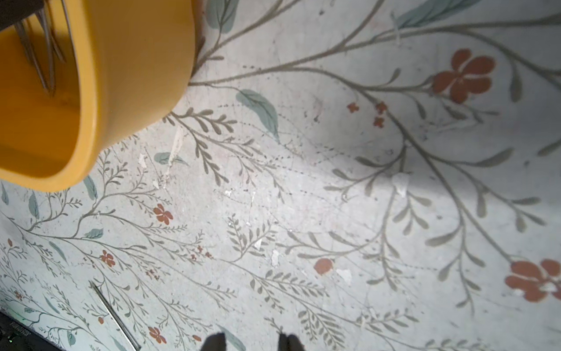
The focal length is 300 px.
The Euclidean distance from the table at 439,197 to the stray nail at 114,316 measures 27.5 centimetres.
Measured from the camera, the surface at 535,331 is 12.3 centimetres away.
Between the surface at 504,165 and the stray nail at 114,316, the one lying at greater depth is the stray nail at 114,316.
